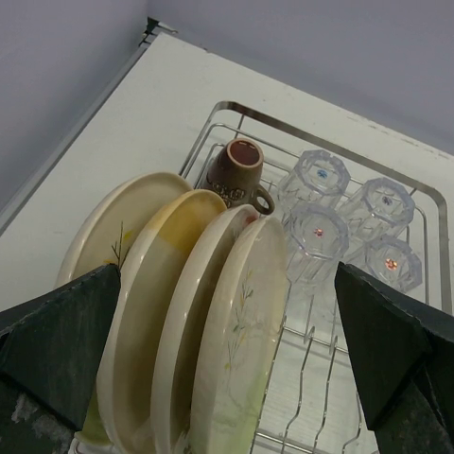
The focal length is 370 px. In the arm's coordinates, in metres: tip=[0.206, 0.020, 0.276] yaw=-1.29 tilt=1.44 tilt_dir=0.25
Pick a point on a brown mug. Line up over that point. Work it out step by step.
Brown mug: at (233, 177)
Spot straight below the gripper: (196, 342)
Gap right in the picture ≈ 0.039 m
Gap up in the picture ≈ 0.207 m
Picture right, in the arm's axes = (cos(yaw), sin(yaw)) = (cos(-1.29), sin(-1.29)) = (0.277, -0.961)
Picture up, in the arm's axes = (-sin(yaw), cos(yaw)) = (0.961, 0.277)
Move = gap right × picture right + gap up × picture up = 0.039 × (0.277, -0.961) + 0.207 × (0.961, 0.277) = (0.210, 0.020) m
Target = tip + move = (0.206, 0.020) + (0.210, 0.020) = (0.416, 0.040) m
Distance to move = √(0.210² + 0.020²) = 0.211 m
Lined up before the move (within 0.02 m)? 0.211 ≥ 0.02, so no
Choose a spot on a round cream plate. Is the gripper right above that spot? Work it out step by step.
Round cream plate: at (241, 331)
Spot straight below the gripper: (196, 342)
Gap right in the picture ≈ 0.039 m
Gap up in the picture ≈ 0.026 m
Picture right, in the arm's axes = (cos(yaw), sin(yaw)) = (cos(-1.29), sin(-1.29)) = (0.277, -0.961)
Picture up, in the arm's axes = (-sin(yaw), cos(yaw)) = (0.961, 0.277)
Move = gap right × picture right + gap up × picture up = 0.039 × (0.277, -0.961) + 0.026 × (0.961, 0.277) = (0.036, -0.030) m
Target = tip + move = (0.206, 0.020) + (0.036, -0.030) = (0.242, -0.010) m
Distance to move = √(0.036² + (-0.030)²) = 0.047 m
Lined up (within 0.02 m)? 0.047 ≥ 0.02, so no
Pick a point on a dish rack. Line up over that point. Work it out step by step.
Dish rack: at (310, 413)
Spot straight below the gripper: (196, 342)
Gap right in the picture ≈ 0.153 m
Gap up in the picture ≈ -0.008 m
Picture right, in the arm's axes = (cos(yaw), sin(yaw)) = (cos(-1.29), sin(-1.29)) = (0.277, -0.961)
Picture up, in the arm's axes = (-sin(yaw), cos(yaw)) = (0.961, 0.277)
Move = gap right × picture right + gap up × picture up = 0.153 × (0.277, -0.961) + (-0.008) × (0.961, 0.277) = (0.035, -0.149) m
Target = tip + move = (0.206, 0.020) + (0.035, -0.149) = (0.241, -0.129) m
Distance to move = √(0.035² + (-0.149)²) = 0.153 m
Lined up before the move (within 0.02 m)? 0.153 ≥ 0.02, so no
